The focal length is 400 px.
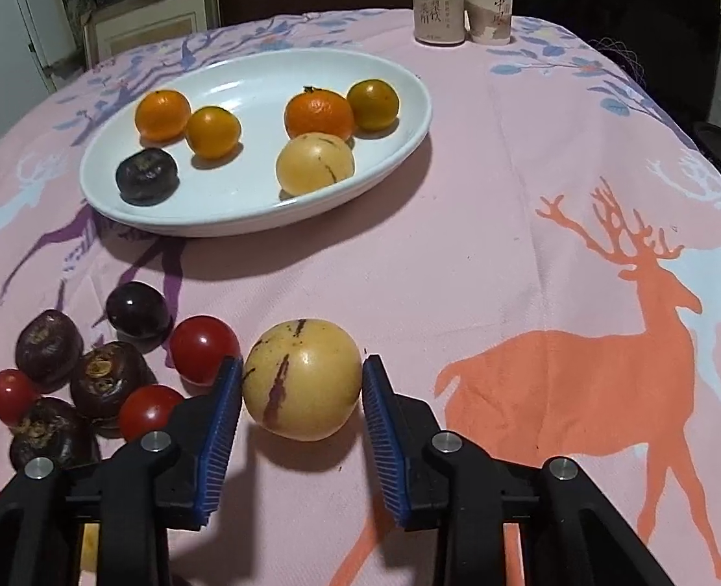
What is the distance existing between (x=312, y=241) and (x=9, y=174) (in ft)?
1.246

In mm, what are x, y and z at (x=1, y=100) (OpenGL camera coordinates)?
(-1270, 685, -869)

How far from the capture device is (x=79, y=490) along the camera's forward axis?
5.8 cm

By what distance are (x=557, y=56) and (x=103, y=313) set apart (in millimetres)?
527

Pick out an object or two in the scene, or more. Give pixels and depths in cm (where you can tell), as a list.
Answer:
- paper cup (489, 10): 38.3 cm
- yellow purple-streaked melon (303, 387): 11.5 cm
- white oval plate (236, 207)
- drink can (439, 9): 38.3 cm

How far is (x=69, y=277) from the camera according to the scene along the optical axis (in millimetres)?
205

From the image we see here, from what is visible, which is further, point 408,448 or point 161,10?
point 161,10

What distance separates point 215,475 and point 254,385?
4.5cm

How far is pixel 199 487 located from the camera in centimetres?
6.6

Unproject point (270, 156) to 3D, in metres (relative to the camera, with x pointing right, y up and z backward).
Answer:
(-0.060, 0.093, -0.257)

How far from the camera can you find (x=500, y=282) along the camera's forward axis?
184 millimetres

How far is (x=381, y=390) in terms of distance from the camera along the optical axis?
103 millimetres

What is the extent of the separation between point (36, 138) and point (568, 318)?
56.6 centimetres

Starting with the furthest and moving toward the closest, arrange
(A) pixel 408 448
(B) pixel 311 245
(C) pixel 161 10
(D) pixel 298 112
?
1. (C) pixel 161 10
2. (D) pixel 298 112
3. (B) pixel 311 245
4. (A) pixel 408 448

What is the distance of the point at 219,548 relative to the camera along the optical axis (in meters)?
0.116

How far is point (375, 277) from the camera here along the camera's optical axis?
0.632 feet

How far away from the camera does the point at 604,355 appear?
6.14 inches

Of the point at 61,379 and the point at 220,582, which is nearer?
the point at 220,582
